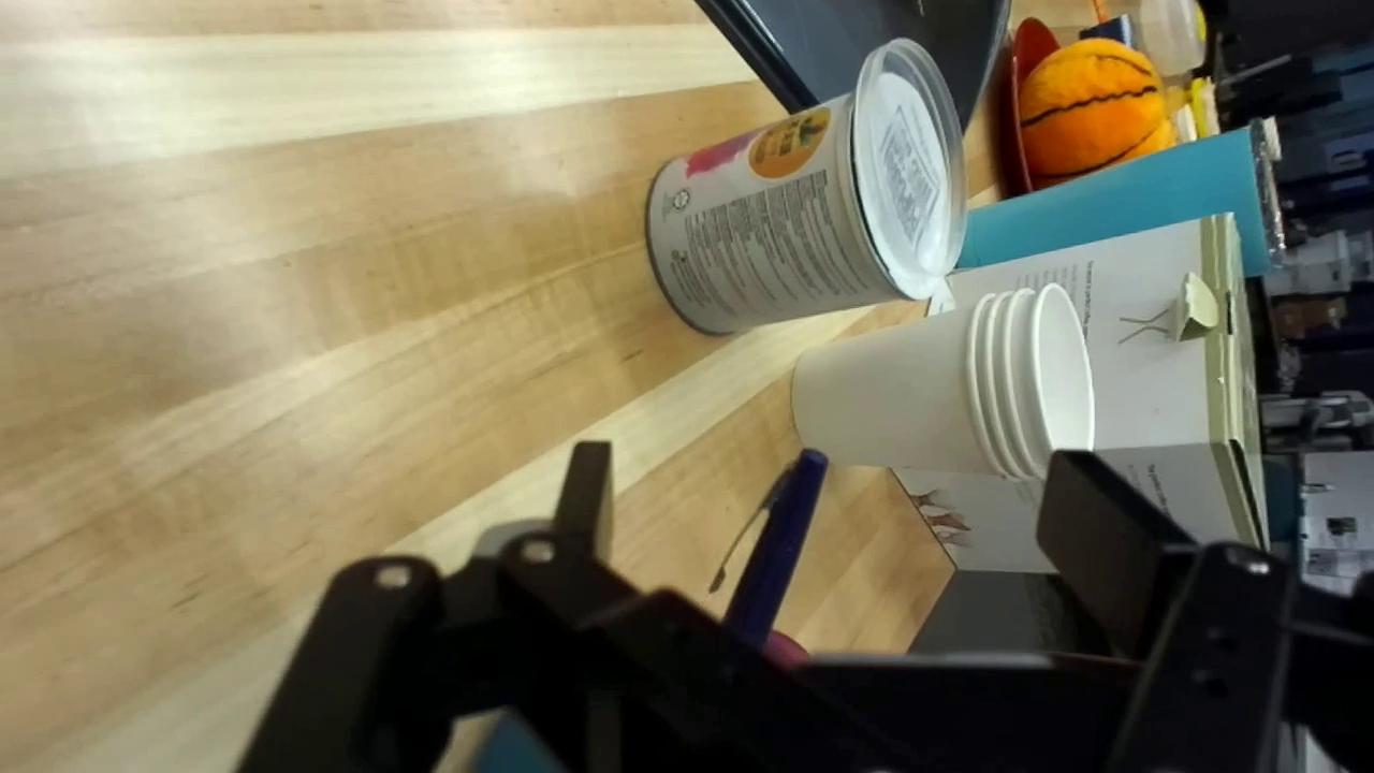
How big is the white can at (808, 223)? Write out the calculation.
True span ≈ 12.3 cm
Edges: (669, 300), (960, 141)
Apparent span = √((960 - 669)² + (300 - 141)²) = 332 px
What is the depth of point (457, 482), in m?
0.225
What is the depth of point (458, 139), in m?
0.238
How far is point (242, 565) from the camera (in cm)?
18.0
